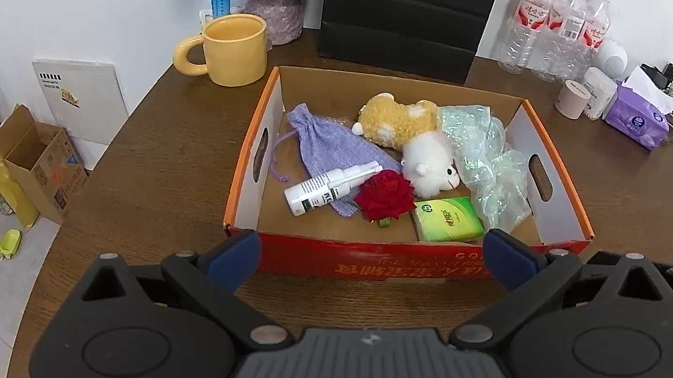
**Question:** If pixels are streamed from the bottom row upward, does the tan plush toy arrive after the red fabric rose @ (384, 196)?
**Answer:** yes

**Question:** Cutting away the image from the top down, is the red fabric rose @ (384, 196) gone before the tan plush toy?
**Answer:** no

